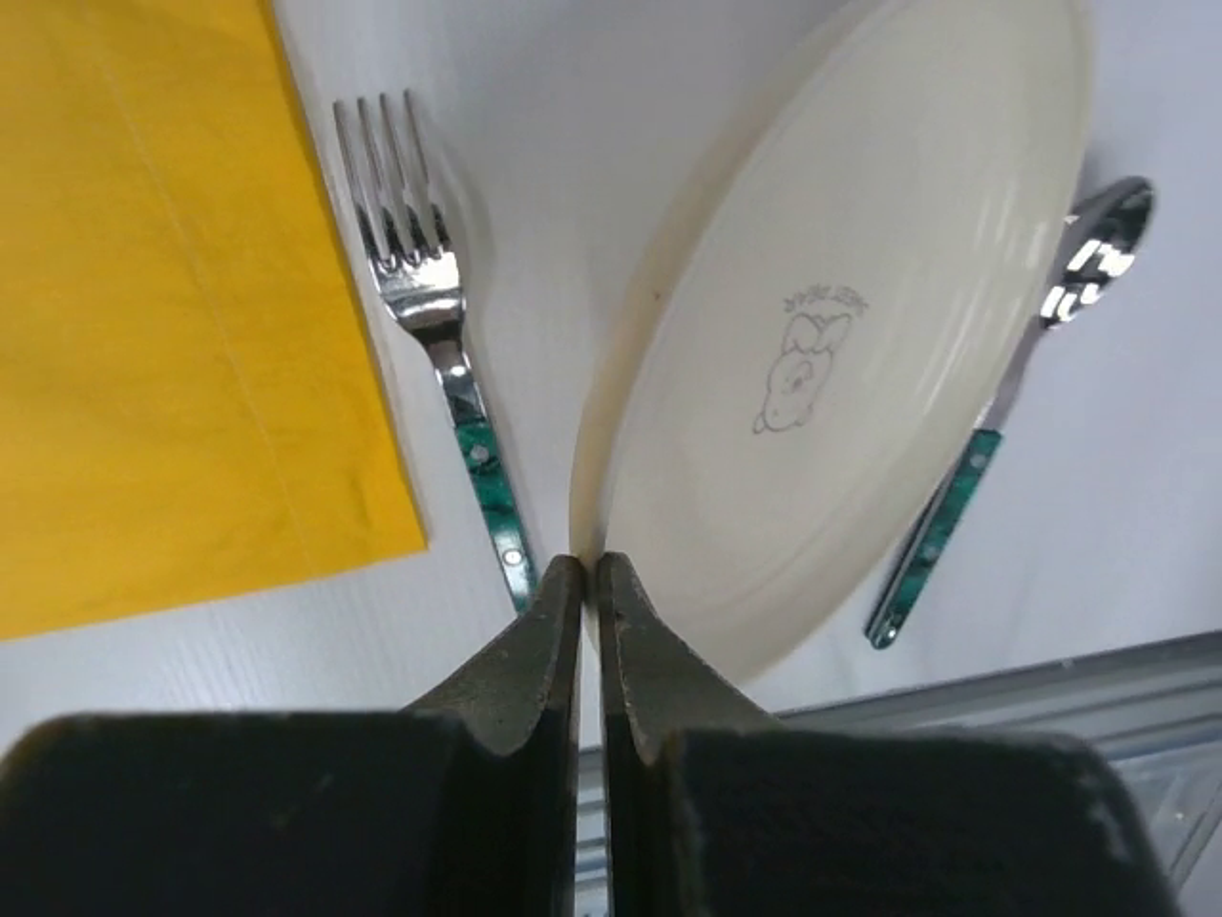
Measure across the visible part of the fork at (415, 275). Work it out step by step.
Real size ≈ 15.9 cm
Edges: (364, 97), (496, 556)
Apparent size = √((496 - 364)² + (556 - 97)²) = 478 px
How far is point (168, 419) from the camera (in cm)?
23.3
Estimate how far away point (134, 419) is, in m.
0.231
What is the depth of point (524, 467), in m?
0.267
